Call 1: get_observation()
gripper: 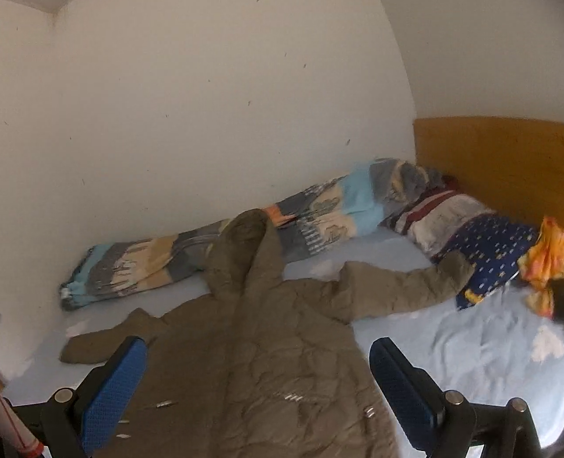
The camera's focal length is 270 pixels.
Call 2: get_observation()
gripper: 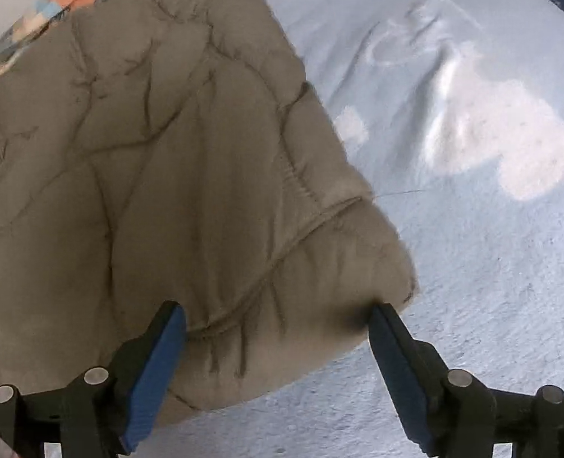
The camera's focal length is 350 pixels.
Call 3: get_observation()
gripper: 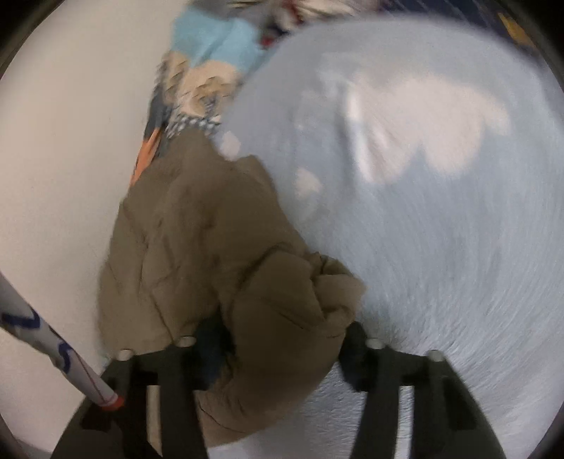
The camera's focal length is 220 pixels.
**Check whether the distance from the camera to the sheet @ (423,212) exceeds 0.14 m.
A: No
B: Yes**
A

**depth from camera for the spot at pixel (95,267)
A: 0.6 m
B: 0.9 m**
B

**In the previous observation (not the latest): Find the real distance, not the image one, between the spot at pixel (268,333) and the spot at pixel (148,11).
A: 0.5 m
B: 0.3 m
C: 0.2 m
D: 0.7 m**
C

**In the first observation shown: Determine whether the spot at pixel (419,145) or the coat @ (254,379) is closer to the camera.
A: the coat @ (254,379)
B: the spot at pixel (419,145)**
A

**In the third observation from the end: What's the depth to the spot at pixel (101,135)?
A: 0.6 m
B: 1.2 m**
B

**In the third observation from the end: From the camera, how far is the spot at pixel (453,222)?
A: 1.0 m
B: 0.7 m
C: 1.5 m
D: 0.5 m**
B

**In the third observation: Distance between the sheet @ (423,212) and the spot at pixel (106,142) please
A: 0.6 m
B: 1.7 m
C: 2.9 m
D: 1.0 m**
D

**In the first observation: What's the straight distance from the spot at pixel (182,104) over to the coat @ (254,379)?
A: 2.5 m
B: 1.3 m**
B

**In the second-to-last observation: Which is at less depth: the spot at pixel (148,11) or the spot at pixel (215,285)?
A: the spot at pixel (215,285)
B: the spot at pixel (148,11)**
A

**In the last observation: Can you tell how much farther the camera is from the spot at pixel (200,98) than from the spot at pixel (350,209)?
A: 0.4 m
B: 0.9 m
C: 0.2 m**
C

